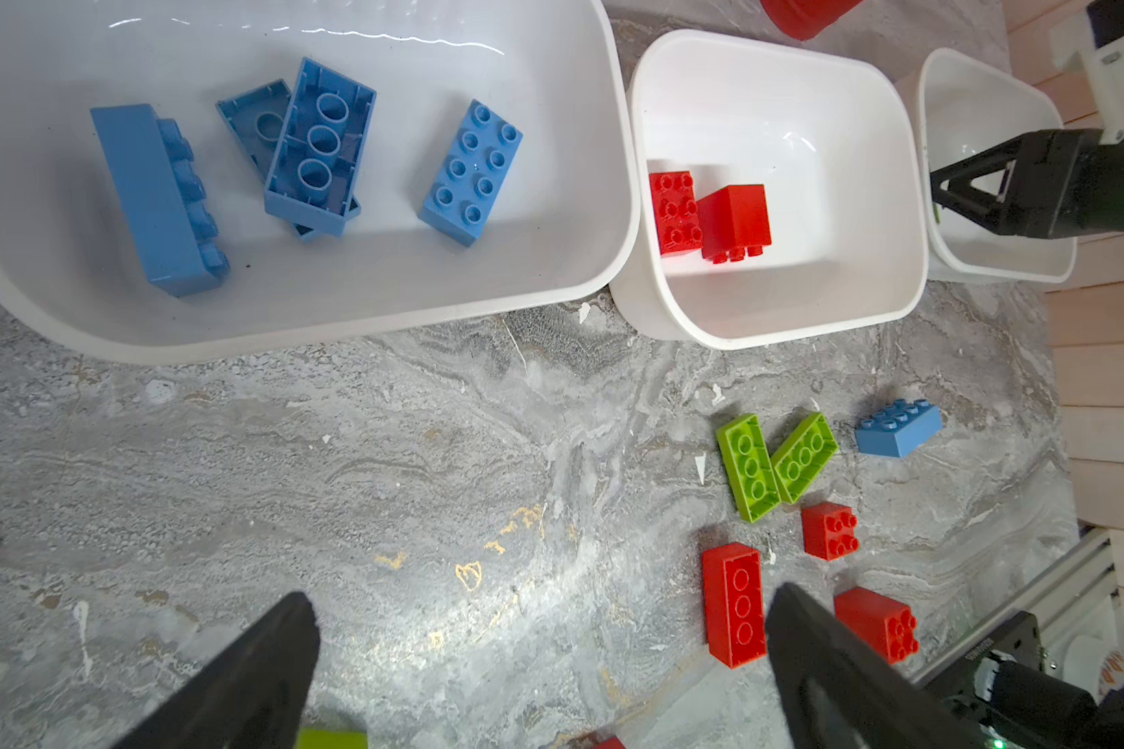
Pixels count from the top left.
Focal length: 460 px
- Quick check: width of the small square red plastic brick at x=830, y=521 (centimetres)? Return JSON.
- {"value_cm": 3.7}
